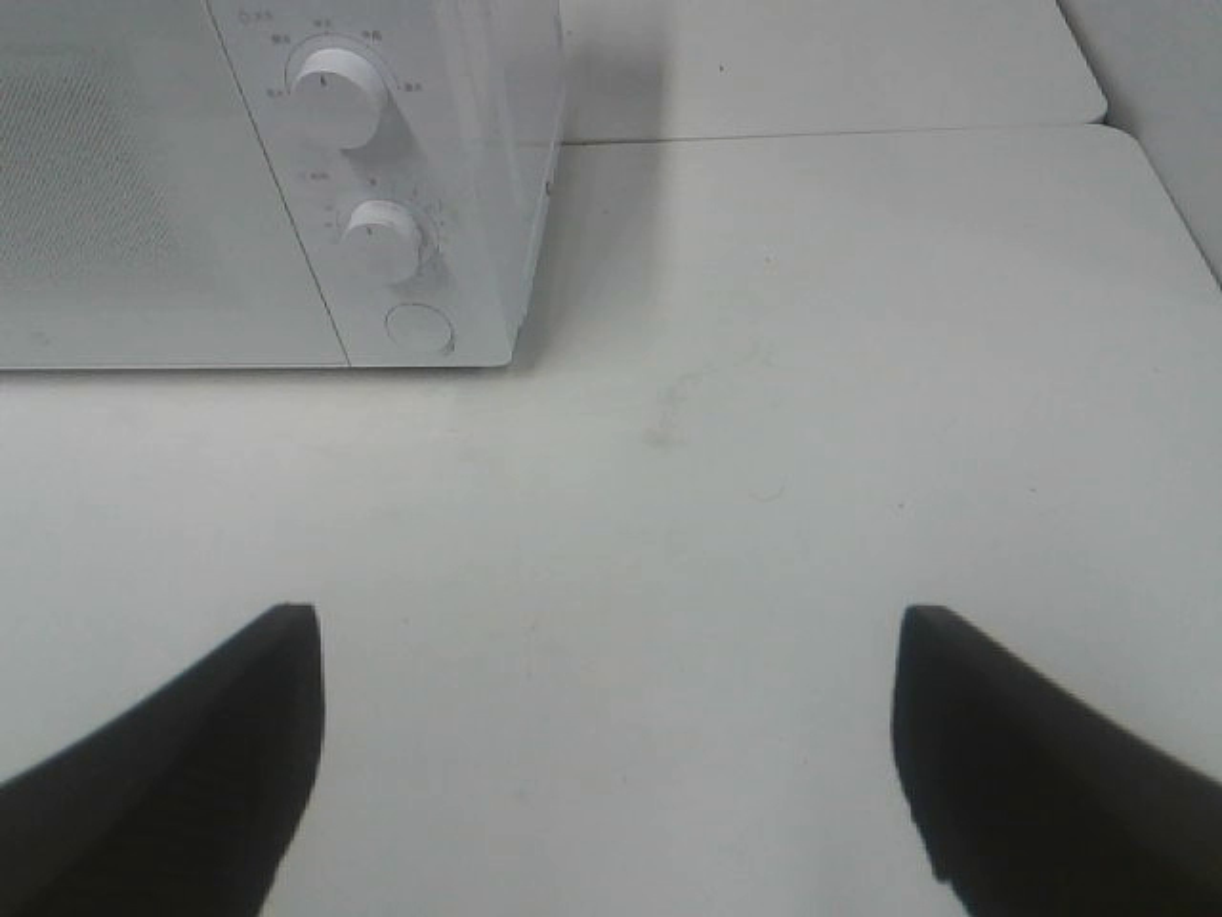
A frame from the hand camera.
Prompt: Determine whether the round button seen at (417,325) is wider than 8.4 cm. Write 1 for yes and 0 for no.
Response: 0

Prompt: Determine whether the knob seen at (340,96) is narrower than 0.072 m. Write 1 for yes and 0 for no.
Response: 1

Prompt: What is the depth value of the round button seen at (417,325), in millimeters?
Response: It's roughly 510 mm from the lens.

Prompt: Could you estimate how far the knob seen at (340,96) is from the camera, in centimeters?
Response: Somewhere near 39.4 cm.

